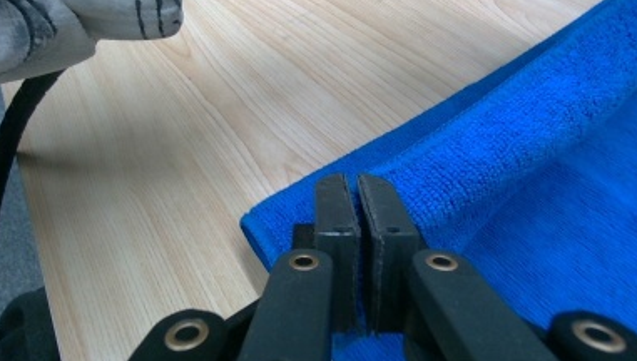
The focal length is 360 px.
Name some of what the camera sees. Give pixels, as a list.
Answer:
- patterned sleeve (72,14)

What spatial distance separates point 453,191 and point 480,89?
5.49 inches

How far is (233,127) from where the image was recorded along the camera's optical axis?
0.749 ft

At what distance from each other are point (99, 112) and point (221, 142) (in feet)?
0.32

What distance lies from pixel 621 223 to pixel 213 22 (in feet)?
1.02

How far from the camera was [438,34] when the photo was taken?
27.6 centimetres

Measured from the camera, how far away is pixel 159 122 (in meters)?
0.24

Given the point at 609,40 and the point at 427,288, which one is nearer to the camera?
the point at 427,288

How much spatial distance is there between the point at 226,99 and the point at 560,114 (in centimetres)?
19.1

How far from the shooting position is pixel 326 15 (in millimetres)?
302

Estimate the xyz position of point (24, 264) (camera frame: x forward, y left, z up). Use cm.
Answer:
(86.2, 70.4, -20.2)

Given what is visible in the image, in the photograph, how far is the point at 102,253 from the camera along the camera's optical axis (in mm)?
180

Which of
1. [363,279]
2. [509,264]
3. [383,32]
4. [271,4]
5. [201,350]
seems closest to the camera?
[201,350]

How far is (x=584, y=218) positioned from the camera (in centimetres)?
17.0

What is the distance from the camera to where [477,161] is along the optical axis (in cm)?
12.8

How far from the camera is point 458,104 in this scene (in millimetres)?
224

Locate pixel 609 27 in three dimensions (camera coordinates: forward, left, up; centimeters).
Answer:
(17.5, -14.1, 7.4)
